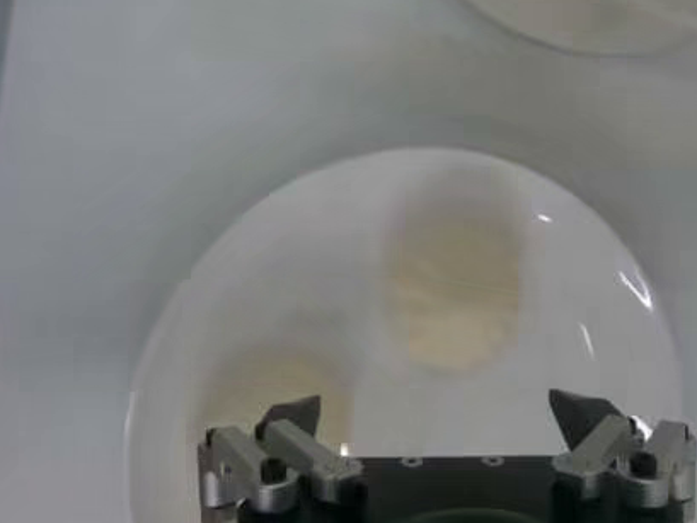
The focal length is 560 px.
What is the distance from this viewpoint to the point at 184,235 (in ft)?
0.998

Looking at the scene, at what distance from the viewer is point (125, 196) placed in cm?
30.1

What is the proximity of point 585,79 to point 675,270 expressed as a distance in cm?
13.7

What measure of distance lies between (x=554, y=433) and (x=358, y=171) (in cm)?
19.6

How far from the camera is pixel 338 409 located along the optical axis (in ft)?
1.018

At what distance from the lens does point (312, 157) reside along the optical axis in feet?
1.031

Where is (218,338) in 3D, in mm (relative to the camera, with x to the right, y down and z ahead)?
(-65, 39, 296)

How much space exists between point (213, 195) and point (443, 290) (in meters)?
0.135

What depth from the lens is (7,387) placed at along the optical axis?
29.2 cm

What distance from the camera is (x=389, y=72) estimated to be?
32.1 centimetres

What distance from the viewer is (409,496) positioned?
0.144 meters

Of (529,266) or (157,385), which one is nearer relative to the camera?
(157,385)

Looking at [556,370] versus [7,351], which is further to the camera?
[556,370]

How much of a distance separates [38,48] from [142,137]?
0.207 feet

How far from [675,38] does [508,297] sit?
0.206 m

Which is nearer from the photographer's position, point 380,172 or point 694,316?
point 380,172

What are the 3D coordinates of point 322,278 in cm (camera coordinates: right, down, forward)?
(-1.3, 0.9, 30.7)

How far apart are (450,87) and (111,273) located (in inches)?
8.29

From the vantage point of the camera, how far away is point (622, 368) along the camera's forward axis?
32.6cm

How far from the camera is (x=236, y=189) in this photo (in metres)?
0.308

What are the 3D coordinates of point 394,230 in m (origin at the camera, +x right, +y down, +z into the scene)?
(0.026, -0.017, 0.309)
